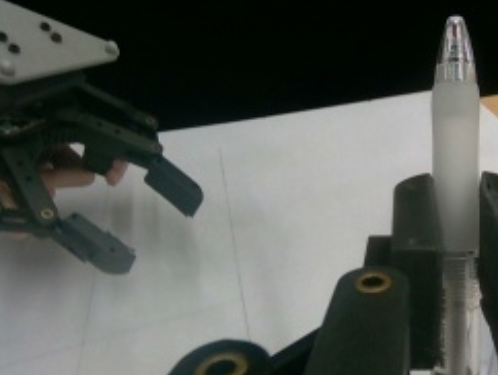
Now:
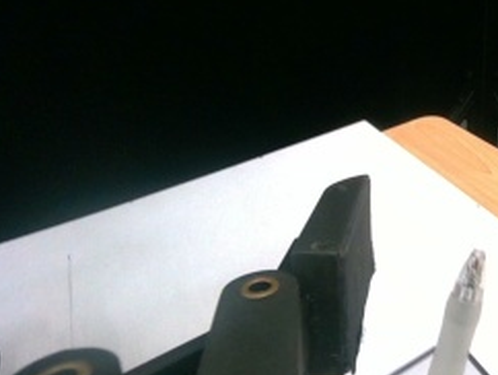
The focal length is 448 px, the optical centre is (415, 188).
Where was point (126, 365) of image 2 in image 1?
[269, 233]
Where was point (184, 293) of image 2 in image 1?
[311, 192]
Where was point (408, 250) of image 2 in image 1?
hidden
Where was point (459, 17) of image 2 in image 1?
out of view
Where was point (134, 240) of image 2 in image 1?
[269, 146]
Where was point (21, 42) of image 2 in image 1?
out of view
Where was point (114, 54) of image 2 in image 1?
out of view
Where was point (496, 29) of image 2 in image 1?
out of view
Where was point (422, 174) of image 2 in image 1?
out of view
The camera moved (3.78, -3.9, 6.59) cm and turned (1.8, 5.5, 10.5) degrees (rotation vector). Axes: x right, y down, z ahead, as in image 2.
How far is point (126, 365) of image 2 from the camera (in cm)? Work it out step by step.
Same point in image 1: (269, 233)
Lens distortion: small
Corrected for the turn = (269, 233) rotated by (-1.8, -5.5, -10.5) degrees = (232, 280)
Parallax in x = 232 − 126 = 106 px
Pixels from centre = 232 − 415 = -183 px
Depth = (focal length × move right − pixels from centre × move ahead) ÷ parallax = (448 × 3.78 − (-183) × 6.59) ÷ 106 = (1693.44 − (-1205.97)) ÷ 106 = 2899.41 ÷ 106 = 27.4 cm
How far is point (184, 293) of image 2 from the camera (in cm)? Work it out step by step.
Same point in image 1: (311, 192)
Lens distortion: small
Corrected for the turn = (311, 192) rotated by (-1.8, -5.5, -10.5) degrees = (268, 230)
Parallax in x = 268 − 184 = 84 px
Pixels from centre = 268 − 415 = -147 px
Depth = (focal length × move right − pixels from centre × move ahead) ÷ parallax = (448 × 3.78 − (-147) × 6.59) ÷ 84 = (1693.44 − (-968.73)) ÷ 84 = 2662.17 ÷ 84 = 31.7 cm
